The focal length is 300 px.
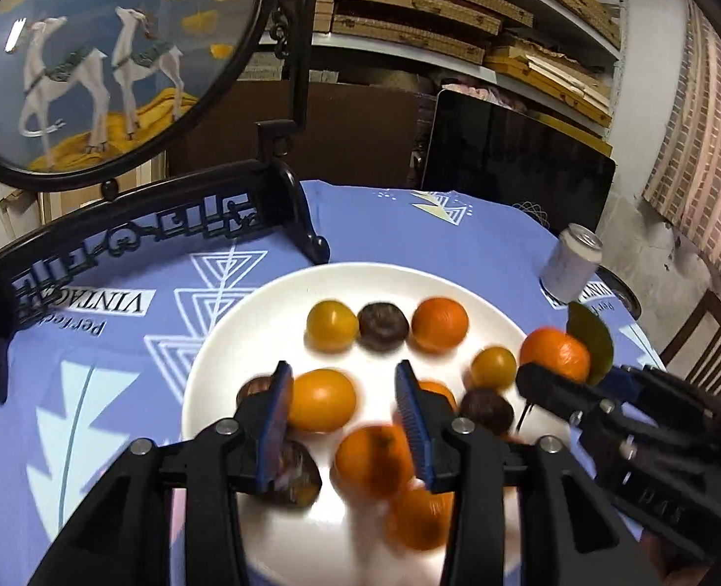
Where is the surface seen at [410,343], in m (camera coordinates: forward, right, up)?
(0.240, 0.041, -0.041)

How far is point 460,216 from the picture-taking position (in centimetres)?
45.0

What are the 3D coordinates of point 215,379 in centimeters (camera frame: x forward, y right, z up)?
(16.6, -8.8, -5.4)

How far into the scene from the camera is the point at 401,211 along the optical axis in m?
0.428

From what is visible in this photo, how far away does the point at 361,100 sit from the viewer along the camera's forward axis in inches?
32.44

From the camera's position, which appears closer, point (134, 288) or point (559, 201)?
point (134, 288)

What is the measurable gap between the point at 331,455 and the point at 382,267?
6.34 inches

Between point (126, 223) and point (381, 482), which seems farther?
point (126, 223)

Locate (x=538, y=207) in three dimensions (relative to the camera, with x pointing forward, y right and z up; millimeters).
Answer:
(1028, 714, 339)

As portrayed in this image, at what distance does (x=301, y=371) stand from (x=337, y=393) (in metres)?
0.064

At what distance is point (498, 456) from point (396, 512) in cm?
8.4

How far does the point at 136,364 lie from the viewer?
0.183m

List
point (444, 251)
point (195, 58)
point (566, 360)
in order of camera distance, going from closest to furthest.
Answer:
point (566, 360)
point (195, 58)
point (444, 251)

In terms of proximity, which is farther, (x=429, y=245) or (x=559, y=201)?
(x=559, y=201)

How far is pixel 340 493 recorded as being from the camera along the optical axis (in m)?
0.146

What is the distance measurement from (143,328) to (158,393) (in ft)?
0.227

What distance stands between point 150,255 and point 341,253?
0.220 metres

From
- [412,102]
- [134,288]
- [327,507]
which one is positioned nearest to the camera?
[327,507]

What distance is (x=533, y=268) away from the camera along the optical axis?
1.248 ft

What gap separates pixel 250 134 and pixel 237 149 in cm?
6.6

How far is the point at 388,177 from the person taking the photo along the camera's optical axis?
99.3cm

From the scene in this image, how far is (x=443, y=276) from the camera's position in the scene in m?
0.330

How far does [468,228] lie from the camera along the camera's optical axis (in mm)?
421
